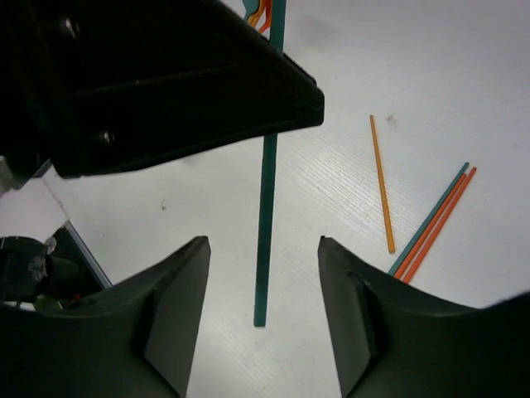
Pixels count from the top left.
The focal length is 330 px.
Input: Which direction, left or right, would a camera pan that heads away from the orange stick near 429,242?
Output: left
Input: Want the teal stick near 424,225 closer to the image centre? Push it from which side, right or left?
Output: right
